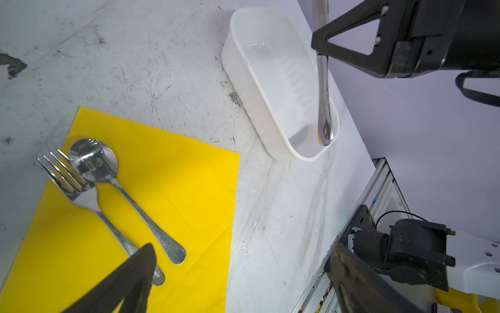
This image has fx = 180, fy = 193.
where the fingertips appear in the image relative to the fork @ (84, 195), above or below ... Below.
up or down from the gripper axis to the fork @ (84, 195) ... Down.
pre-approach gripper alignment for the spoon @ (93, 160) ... Left by 152 mm / up by 3 mm.
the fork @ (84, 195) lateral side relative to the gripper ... Left.
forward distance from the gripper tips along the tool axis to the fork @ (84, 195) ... 84 mm.
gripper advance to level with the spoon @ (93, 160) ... 97 mm.
